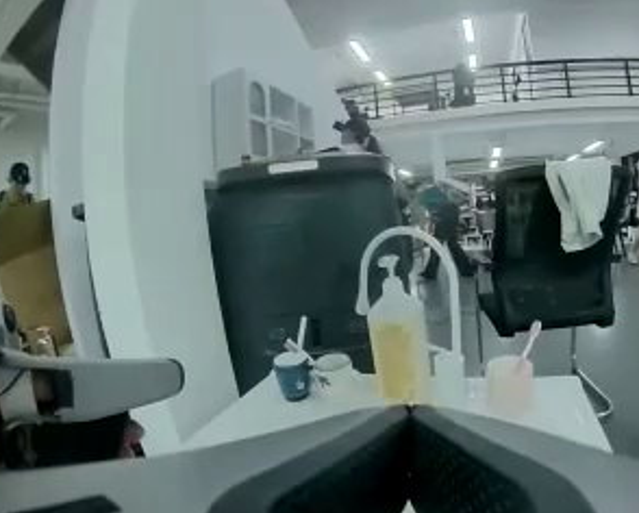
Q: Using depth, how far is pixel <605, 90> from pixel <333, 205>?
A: roughly 640.5 cm
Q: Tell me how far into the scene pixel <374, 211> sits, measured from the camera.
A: roughly 91.3 cm
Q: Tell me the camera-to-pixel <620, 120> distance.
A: roughly 386.6 cm
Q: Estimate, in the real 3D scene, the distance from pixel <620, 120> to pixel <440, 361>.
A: roughly 643.3 cm
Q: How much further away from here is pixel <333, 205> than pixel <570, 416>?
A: roughly 48.1 cm
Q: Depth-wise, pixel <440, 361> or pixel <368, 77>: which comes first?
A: pixel <440, 361>
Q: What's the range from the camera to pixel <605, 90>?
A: roughly 396.1 cm
